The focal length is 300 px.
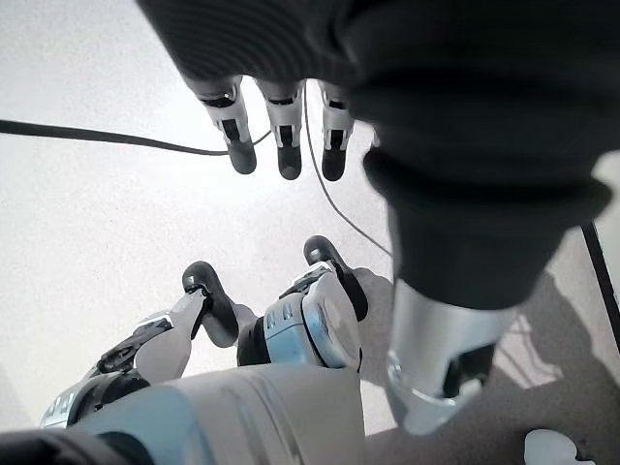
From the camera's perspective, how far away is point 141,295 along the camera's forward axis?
0.699 meters

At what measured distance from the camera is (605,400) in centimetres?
54.9

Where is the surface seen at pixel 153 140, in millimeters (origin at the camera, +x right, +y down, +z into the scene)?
(-322, -245, 645)

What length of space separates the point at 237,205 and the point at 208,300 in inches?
8.04

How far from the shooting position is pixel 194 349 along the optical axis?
0.717 metres

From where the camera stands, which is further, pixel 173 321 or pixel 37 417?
pixel 37 417

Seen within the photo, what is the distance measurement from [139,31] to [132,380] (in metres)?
0.684

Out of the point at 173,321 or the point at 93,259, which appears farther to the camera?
the point at 93,259

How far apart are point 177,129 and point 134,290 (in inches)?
14.79

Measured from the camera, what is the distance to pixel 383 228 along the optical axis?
1.895 ft

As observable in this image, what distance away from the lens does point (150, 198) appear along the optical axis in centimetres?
66.3

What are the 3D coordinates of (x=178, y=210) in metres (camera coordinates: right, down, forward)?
(-0.274, -0.098, 0.654)

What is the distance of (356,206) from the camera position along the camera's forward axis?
1.920 ft

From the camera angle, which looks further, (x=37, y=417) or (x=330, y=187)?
(x=37, y=417)

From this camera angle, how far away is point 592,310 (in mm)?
543

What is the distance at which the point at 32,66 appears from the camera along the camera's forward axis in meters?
0.680

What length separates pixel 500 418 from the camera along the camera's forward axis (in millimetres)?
600

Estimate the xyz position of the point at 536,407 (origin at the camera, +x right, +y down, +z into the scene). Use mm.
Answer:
(449, 294, 582)

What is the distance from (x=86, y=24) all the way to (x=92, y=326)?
2.209ft

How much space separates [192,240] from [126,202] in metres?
0.174

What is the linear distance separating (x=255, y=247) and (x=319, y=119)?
11.20 inches
